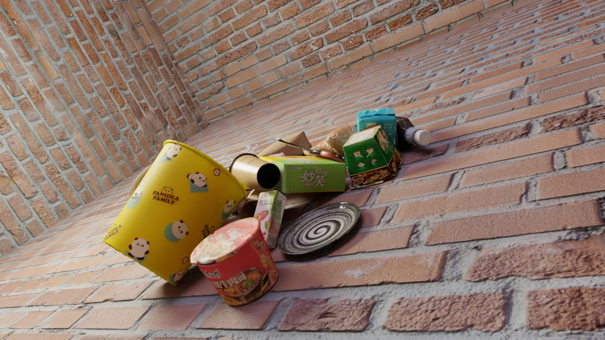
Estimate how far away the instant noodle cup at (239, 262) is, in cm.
78.3
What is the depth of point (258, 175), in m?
1.171
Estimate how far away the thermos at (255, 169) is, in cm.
100.9
